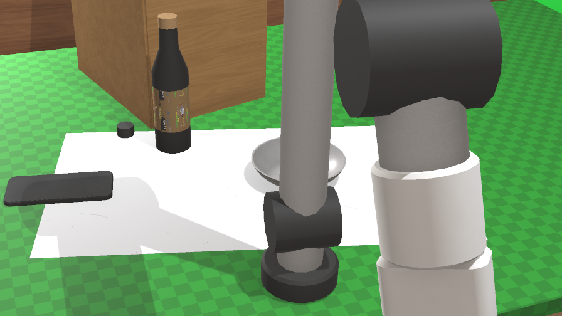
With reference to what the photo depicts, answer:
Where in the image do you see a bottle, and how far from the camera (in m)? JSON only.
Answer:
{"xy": [170, 90], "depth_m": 1.243}

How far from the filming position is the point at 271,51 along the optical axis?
5.590 feet

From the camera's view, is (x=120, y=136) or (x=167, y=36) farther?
(x=120, y=136)

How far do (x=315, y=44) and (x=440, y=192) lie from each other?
386mm

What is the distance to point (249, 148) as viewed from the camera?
1.323 metres

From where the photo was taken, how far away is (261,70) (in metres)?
1.469

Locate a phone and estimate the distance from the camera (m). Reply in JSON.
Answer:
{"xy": [59, 188], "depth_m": 1.182}

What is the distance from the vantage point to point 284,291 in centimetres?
97.1

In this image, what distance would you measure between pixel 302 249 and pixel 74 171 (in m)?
0.464

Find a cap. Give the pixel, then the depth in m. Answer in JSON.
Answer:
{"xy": [125, 130], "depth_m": 1.334}

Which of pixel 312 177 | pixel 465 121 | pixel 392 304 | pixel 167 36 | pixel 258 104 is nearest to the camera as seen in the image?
pixel 465 121

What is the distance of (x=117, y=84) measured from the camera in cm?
144.5

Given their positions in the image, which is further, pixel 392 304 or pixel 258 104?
pixel 258 104

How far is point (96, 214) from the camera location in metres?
1.138

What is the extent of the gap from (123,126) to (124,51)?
0.141m

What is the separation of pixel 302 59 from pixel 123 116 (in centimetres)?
65.6

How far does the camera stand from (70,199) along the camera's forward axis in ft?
3.805

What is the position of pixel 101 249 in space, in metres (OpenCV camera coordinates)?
(-0.248, 0.126, 1.066)

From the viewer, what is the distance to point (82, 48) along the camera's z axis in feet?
5.063

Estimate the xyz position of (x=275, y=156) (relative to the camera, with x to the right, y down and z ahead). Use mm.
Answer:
(-9, -3, 1274)
